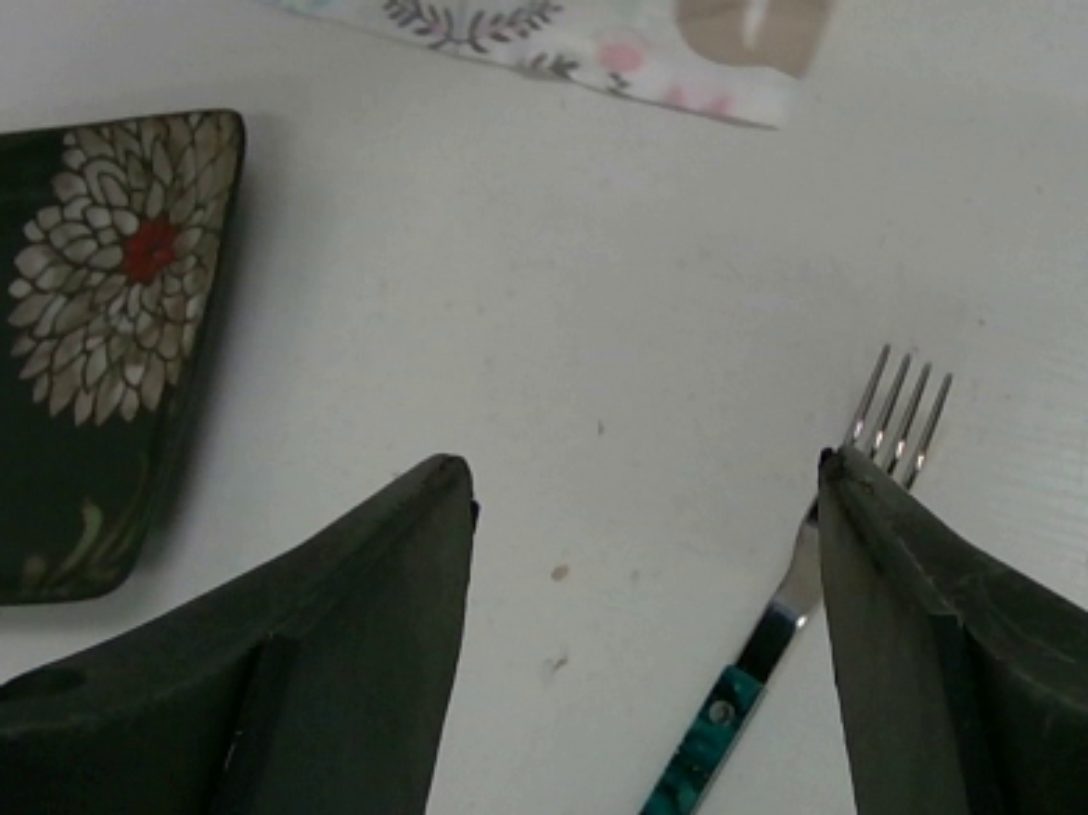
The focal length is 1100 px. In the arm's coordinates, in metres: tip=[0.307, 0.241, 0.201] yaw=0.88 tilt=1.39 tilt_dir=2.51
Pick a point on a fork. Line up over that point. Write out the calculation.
Fork: pixel (727, 705)
Spot straight below the gripper: (865, 702)
Gap right in the image ≈ -0.036 m
Gap up in the image ≈ 0.001 m
Image right, in the arm's axes = (cos(yaw), sin(yaw)) = (cos(0.88), sin(0.88)) = (0.637, 0.771)
Image up, in the arm's axes = (-sin(yaw), cos(yaw)) = (-0.771, 0.637)
Move = gap right × image right + gap up × image up = -0.036 × (0.637, 0.771) + 0.001 × (-0.771, 0.637) = (-0.024, -0.027) m
Goal = tip + move = (0.307, 0.241) + (-0.024, -0.027) = (0.283, 0.214) m
Length of the move = √((-0.024)² + (-0.027)²) = 0.036 m
Already lined up (within 0.02 m)? 0.036 ≥ 0.02, so no
